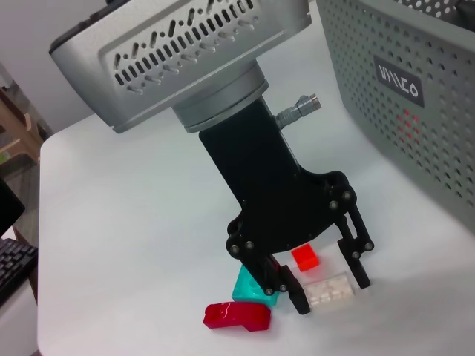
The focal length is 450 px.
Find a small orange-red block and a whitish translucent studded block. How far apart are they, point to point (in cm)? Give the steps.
Small orange-red block: pixel (304, 256), depth ≈ 33.3 cm
Whitish translucent studded block: pixel (328, 290), depth ≈ 31.8 cm
Gap across the image ≈ 2.5 cm
Depth gap = 33.3 − 31.8 = 1.5 cm
Straight-line distance = √(gap across the image² + depth gap²) = √(2.5² + 1.5²) = 2.9 cm
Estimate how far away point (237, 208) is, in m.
0.41
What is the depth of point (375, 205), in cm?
35.9
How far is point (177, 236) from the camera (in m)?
0.42
